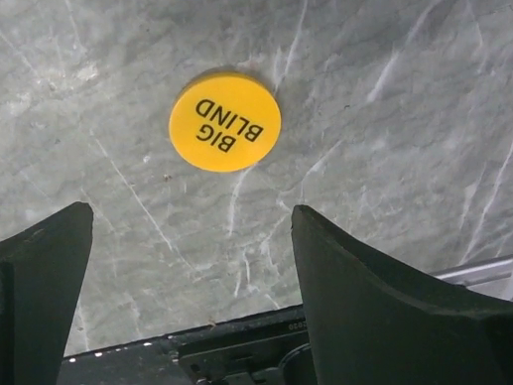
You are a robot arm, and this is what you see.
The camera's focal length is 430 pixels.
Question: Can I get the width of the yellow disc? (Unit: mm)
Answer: 50 millimeters

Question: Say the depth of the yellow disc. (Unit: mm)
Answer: 189 millimeters

